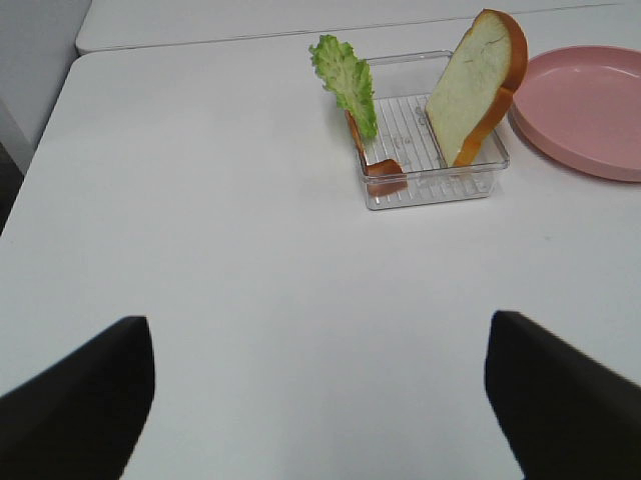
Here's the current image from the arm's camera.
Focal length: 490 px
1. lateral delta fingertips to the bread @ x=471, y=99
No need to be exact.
Close to 15 cm right.
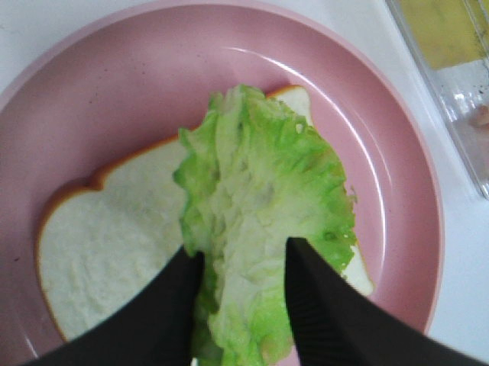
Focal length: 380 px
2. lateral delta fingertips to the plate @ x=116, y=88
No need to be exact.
Close to 5 cm left.
